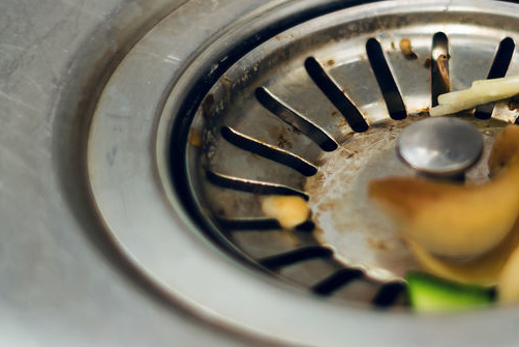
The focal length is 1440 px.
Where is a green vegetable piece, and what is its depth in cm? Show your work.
Position in the image: (444, 294)
Endpoints: (405, 289), (493, 299)
Size in the image = sqrt((493 - 405)^2 + (299 - 289)^2) = 89 px
Actual size ≈ 1.3 cm
Distance from the camera = focal length * actual size / size in the image = 1440 * 1.3 / 89 = 21.0 cm
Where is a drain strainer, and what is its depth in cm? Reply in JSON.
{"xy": [377, 74], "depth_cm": 25.6}
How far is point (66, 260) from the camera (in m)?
0.204
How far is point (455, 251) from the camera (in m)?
0.217
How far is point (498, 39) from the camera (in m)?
0.255
